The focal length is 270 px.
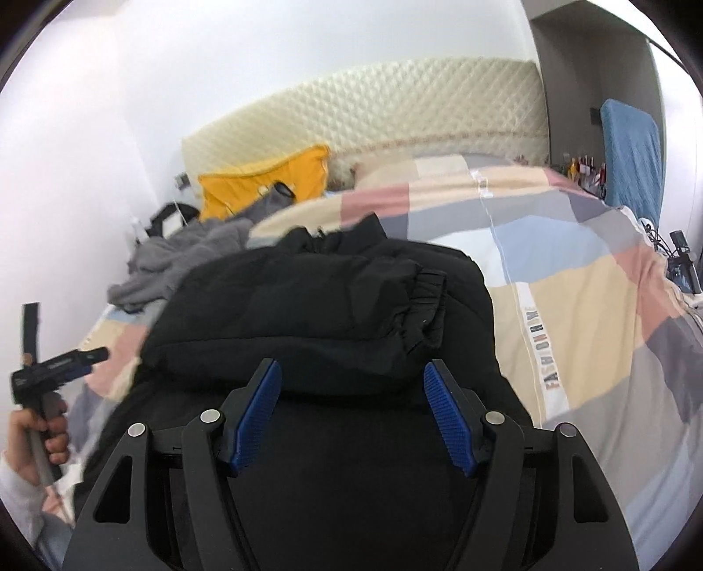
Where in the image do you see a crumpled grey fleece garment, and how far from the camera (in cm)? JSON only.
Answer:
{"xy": [184, 254], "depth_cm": 58.6}

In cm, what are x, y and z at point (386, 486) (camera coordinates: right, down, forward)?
(2.8, 14.8, 16.6)

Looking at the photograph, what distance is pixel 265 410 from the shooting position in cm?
8.4

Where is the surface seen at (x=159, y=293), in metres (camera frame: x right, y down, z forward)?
(-0.524, 0.002, 0.614)

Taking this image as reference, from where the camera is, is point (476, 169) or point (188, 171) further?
point (188, 171)

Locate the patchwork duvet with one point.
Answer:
(592, 286)

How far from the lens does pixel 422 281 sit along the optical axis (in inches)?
9.95

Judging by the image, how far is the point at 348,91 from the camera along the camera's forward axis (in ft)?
2.790

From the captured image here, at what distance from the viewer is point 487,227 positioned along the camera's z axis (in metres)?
0.480

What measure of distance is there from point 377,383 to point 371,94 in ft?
3.463

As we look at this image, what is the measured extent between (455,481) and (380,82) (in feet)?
3.809

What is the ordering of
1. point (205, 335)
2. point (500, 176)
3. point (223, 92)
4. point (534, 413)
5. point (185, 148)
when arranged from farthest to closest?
1. point (185, 148)
2. point (223, 92)
3. point (500, 176)
4. point (205, 335)
5. point (534, 413)

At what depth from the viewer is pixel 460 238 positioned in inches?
18.85

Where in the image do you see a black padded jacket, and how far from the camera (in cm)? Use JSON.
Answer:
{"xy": [317, 299], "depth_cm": 25.1}

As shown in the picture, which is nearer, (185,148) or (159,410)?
(159,410)

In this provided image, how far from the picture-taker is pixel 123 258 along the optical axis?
1.157 meters

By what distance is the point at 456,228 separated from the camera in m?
0.511

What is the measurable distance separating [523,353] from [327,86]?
1.111 m

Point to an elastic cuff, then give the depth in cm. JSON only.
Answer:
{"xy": [421, 299], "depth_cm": 24.2}

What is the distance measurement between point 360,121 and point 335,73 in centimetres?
24.2

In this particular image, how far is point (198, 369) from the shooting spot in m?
0.260
